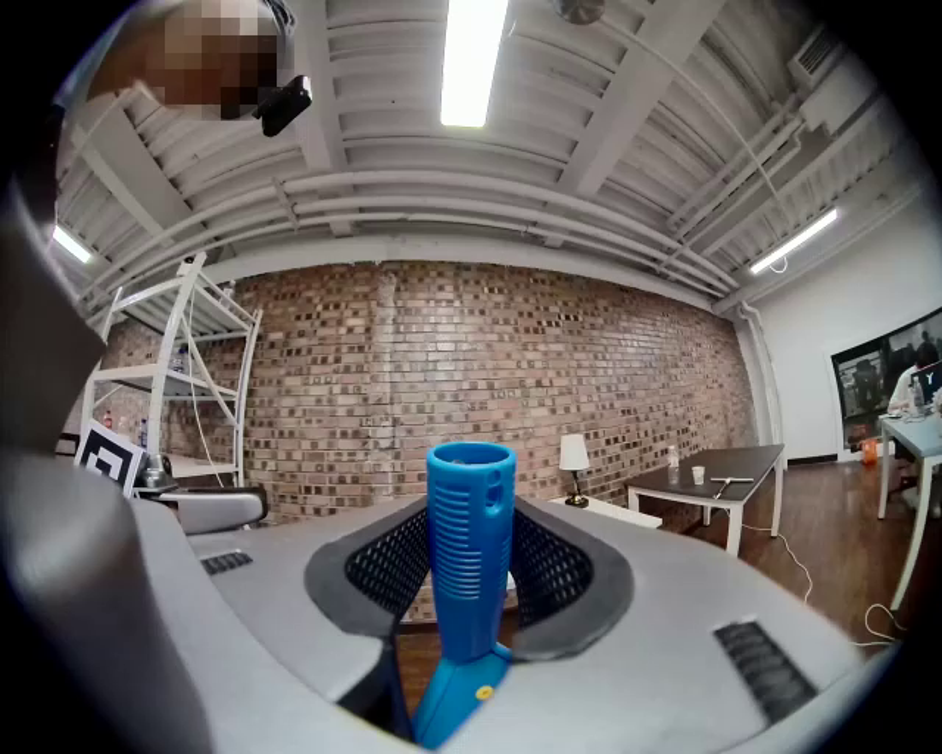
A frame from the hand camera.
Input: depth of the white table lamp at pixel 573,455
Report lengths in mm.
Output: 1037
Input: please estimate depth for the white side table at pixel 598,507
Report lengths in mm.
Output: 945
